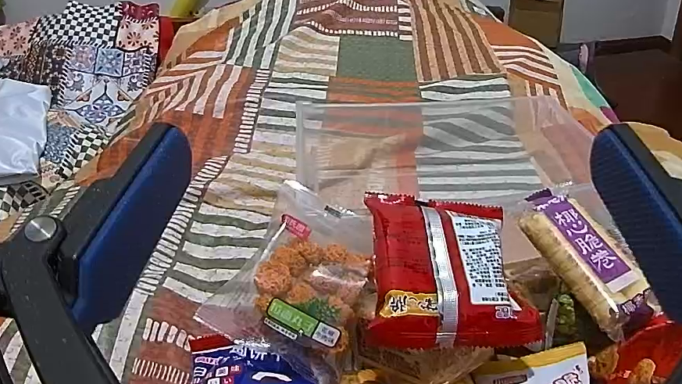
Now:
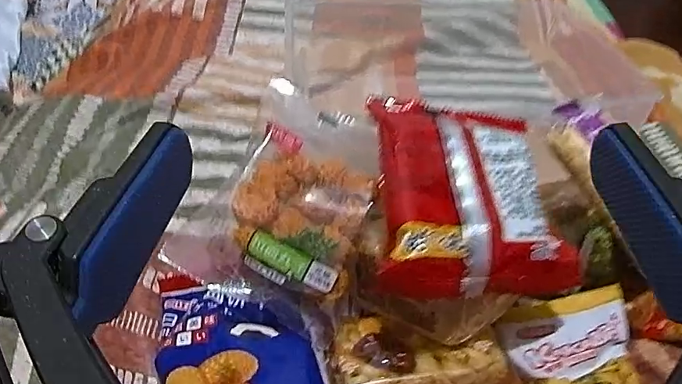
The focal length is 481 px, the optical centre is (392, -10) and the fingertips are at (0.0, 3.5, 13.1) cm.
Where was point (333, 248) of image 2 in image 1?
[337, 312]
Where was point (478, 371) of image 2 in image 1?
out of view
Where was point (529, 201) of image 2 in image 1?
[493, 273]
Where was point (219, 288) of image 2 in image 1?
[243, 343]
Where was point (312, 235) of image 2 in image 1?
[319, 303]
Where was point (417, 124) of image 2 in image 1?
[406, 214]
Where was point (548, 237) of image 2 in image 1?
[510, 301]
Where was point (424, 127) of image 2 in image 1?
[412, 216]
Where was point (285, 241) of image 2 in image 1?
[297, 306]
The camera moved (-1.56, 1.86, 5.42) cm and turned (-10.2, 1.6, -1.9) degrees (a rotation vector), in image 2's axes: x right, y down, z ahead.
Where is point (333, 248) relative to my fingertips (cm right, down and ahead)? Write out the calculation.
Match in image 1: (337, 312)
Lens distortion: too large to triangulate
Depth ≈ 18.8 cm
Right of the camera ≈ -2.5 cm
Down from the camera ≈ 11.3 cm
Offset = (right, down, depth) − fingertips = (-2.5, 11.3, 18.8) − (0.0, 3.5, 13.1) = (-2.5, 7.8, 5.7) cm
Between the fingers? no
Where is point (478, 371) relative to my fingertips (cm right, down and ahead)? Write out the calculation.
Match in image 1: out of view, so can't triangulate
Depth ≈ 15.4 cm
Right of the camera ≈ 3.7 cm
Down from the camera ≈ 16.1 cm
Offset = (right, down, depth) − fingertips = (3.7, 16.1, 15.4) − (0.0, 3.5, 13.1) = (3.7, 12.6, 2.3) cm
Between the fingers? no
